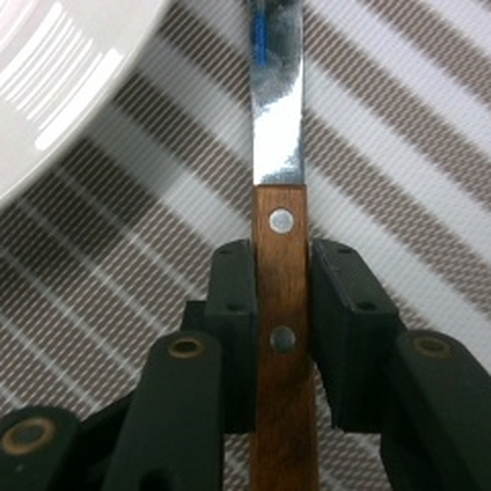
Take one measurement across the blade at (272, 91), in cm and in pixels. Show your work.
Real size: about 1.1 cm
Edges: (252, 92), (301, 91)
Apparent size = sqrt((301 - 252)^2 + (92 - 91)^2) = 49 px
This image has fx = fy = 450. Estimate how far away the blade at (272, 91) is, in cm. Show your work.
Distance from the camera = focal length * real size / apparent size = 450 * 1.1 / 49 = 10.1 cm
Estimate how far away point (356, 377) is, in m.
0.073
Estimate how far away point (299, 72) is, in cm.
10.3
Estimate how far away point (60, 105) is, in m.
0.096
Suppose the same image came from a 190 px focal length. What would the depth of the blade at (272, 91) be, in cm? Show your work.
Distance from the camera = focal length * real size / apparent size = 190 * 1.1 / 49 = 4.3 cm
